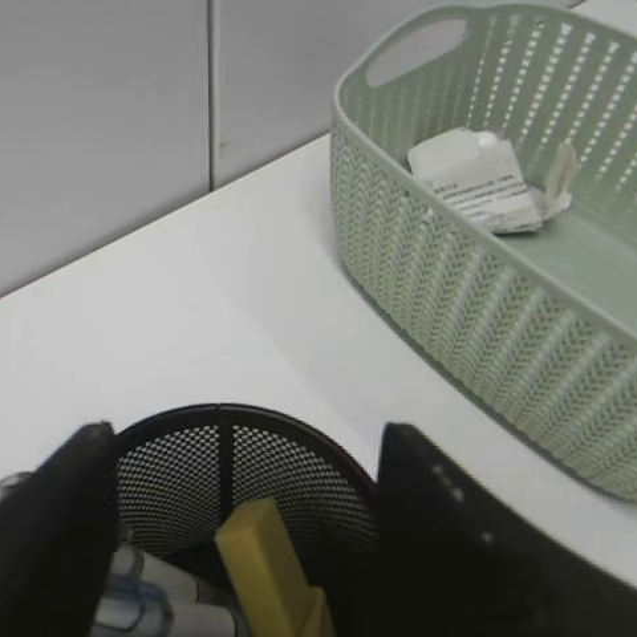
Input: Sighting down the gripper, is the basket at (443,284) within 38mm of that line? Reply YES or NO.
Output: NO.
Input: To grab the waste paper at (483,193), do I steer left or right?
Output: Right.
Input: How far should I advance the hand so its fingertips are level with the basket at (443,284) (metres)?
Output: 0.126m.
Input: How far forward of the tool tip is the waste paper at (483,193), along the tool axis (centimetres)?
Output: 21.9cm.
